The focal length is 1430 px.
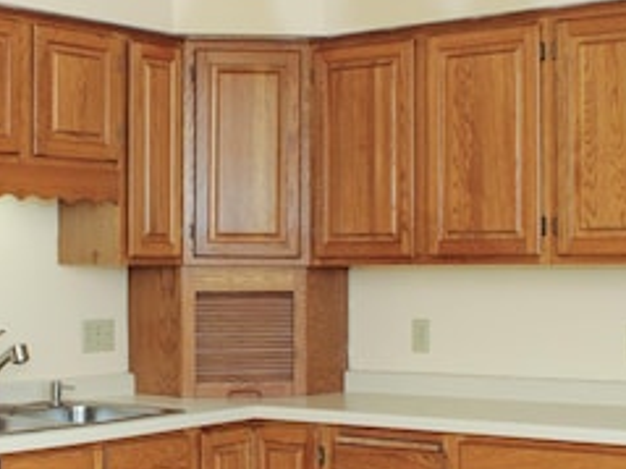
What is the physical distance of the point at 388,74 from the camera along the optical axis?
4.59 meters

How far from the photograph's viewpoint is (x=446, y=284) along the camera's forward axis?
4.83 meters

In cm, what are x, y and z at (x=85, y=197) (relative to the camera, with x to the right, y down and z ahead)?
(-70, -11, 437)

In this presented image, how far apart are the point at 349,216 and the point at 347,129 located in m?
0.28

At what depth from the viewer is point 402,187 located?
4554 millimetres

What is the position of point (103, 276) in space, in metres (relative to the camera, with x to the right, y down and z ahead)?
(-0.71, 0.14, 4.80)

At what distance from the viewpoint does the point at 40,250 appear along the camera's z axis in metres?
4.61

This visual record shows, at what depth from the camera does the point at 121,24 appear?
447 centimetres

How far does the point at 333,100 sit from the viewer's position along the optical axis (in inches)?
186

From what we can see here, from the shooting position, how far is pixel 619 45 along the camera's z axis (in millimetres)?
4170

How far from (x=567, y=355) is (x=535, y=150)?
2.28ft

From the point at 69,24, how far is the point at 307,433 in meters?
1.45

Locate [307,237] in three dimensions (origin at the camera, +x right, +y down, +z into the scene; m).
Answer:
(-0.02, 0.01, 4.74)

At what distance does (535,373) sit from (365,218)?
736 mm

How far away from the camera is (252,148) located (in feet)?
15.4

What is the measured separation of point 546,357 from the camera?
4.60 m

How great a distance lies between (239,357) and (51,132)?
40.8 inches

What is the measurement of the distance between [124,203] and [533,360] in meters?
1.40
